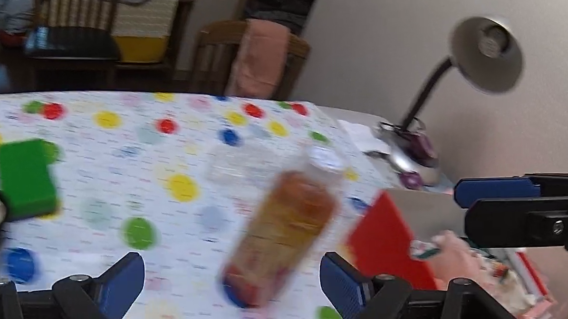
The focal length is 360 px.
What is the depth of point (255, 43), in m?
1.098
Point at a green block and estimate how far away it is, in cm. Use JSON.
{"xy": [26, 178], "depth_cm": 35.3}
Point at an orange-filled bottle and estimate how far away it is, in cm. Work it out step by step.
Pixel: (284, 228)
Endpoints: (256, 209), (313, 245)
Span in the image = √((313 − 256)² + (245 − 209)²) = 67 px
Physical span ≈ 5.8 cm
Distance from the camera = focal length × physical span / span in the image = 360 × 5.8 / 67 = 31.2 cm
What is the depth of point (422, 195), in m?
0.442
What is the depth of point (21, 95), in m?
0.501
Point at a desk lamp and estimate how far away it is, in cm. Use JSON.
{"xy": [484, 57], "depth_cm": 46.2}
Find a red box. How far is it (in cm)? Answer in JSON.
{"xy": [379, 237], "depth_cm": 40.2}
